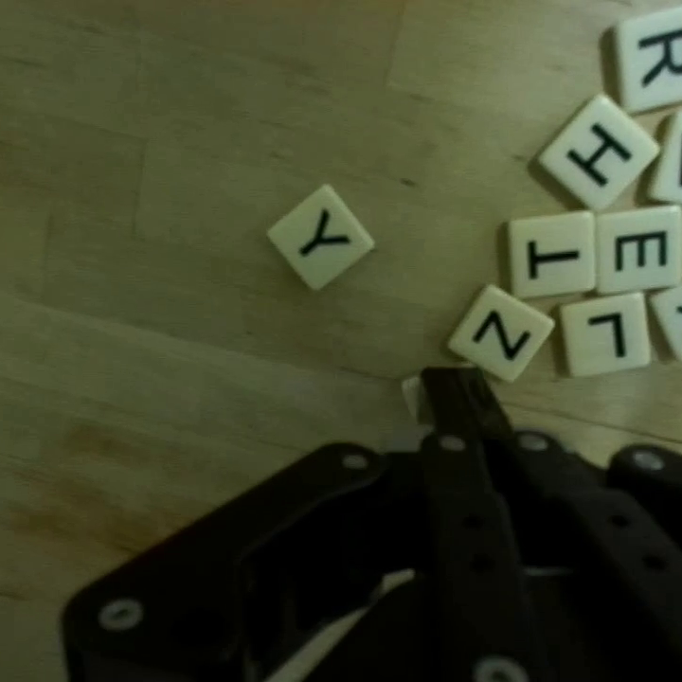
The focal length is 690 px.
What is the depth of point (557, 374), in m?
0.173
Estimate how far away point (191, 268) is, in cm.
17.2
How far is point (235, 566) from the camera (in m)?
0.093
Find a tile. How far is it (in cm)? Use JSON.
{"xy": [601, 150], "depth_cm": 15.1}
